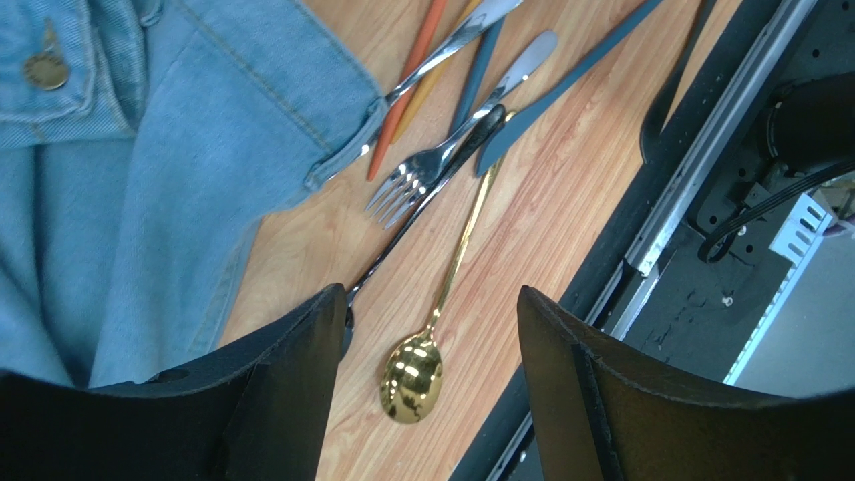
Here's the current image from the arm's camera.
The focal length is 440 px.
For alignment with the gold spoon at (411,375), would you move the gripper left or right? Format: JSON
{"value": "left"}
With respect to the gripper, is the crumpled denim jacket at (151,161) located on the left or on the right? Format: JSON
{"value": "left"}
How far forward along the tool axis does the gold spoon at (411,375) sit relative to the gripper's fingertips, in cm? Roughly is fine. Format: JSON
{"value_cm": 3}
